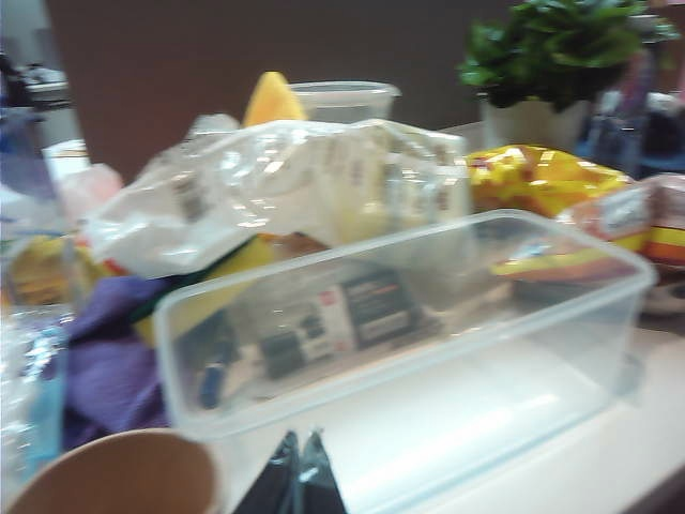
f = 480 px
[INFO] the tan paper cup located at column 112, row 477 alignment move from the tool axis: Left: 8.9 centimetres, down: 9.5 centimetres
[INFO] TCP advance needed to reach the tan paper cup located at column 112, row 477: 6.5 centimetres
